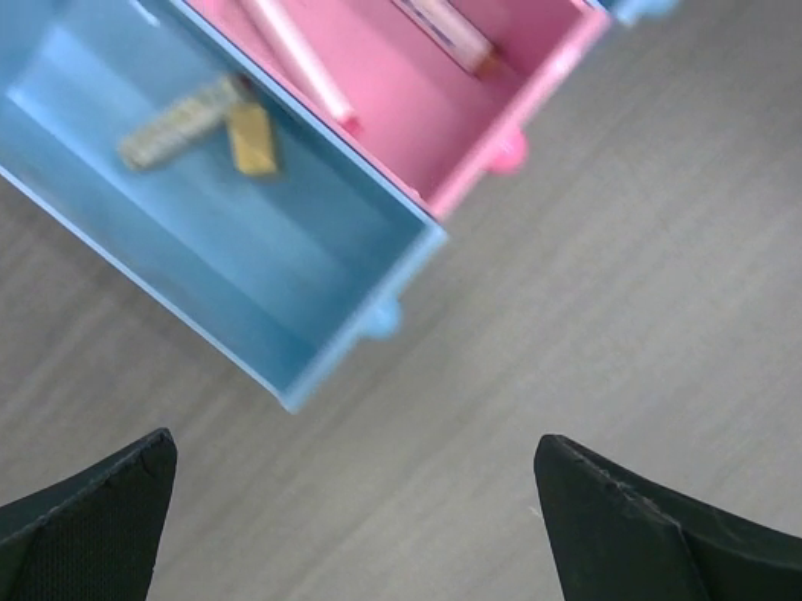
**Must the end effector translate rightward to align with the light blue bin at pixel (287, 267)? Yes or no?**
no

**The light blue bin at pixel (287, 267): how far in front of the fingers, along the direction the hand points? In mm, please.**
111 mm

